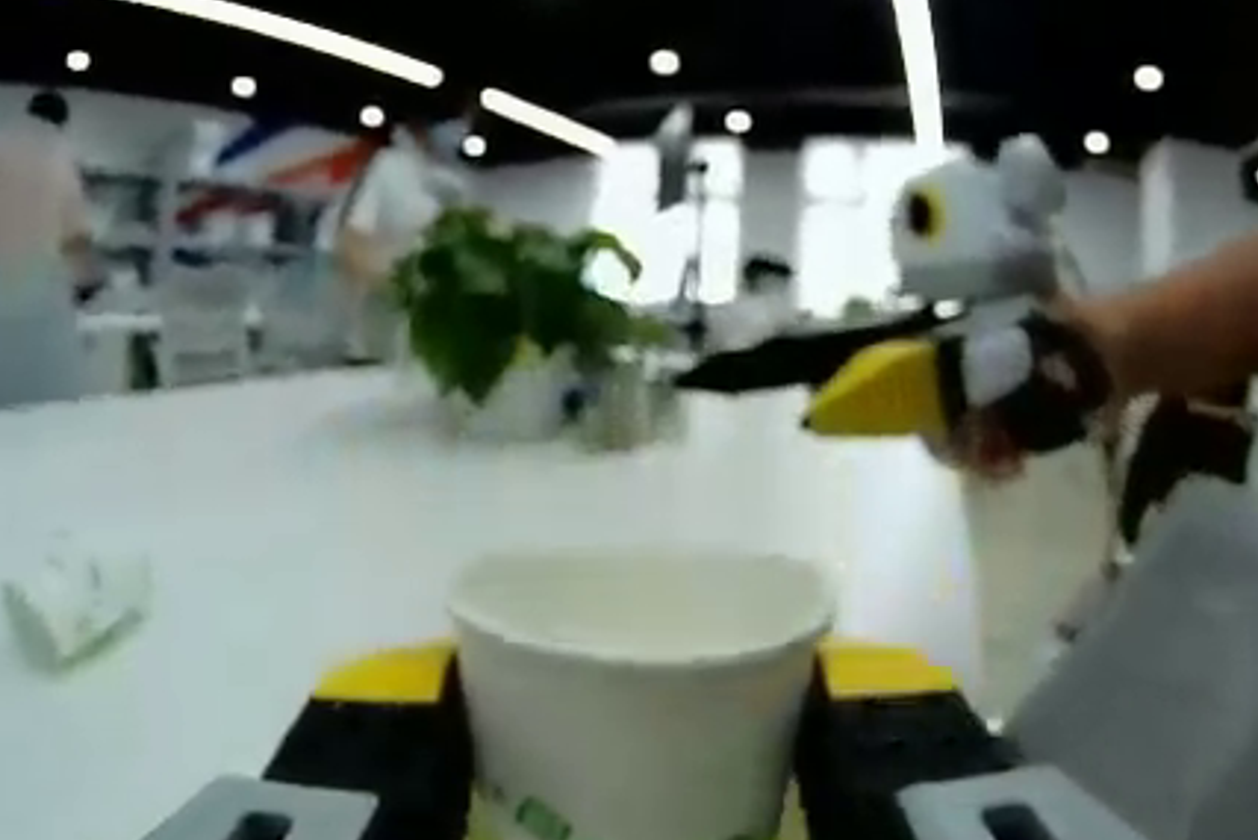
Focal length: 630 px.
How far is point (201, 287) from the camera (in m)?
2.887
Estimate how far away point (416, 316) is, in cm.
78.9
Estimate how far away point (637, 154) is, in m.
5.700
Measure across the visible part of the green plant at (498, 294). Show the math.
Real size ≈ 30.6 cm
Opposite edges: (409, 323), (631, 253)
Size in pixels = sqrt((631 - 409)^2 + (323 - 253)^2) = 233 px
